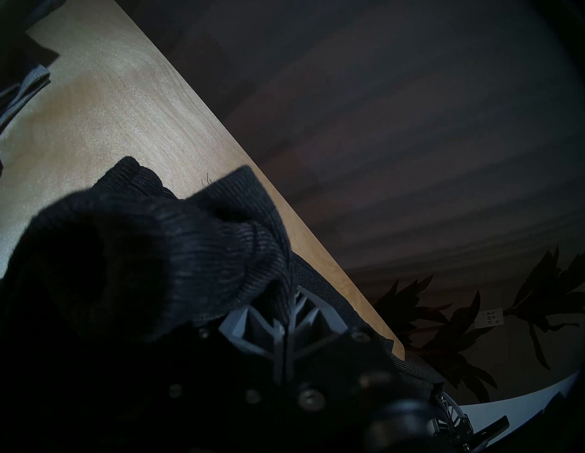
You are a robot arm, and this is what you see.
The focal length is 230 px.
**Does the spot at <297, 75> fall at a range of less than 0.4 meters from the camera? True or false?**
false

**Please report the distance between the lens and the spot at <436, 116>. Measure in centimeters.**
Somewhere near 59 centimeters.

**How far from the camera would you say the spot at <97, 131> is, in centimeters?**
12 centimeters from the camera.

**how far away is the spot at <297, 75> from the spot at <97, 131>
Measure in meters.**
Somewhere around 0.62 meters.

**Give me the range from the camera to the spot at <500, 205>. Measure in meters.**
Approximately 0.72 meters.

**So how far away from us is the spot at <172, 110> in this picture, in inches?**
It's roughly 7 inches from the lens.

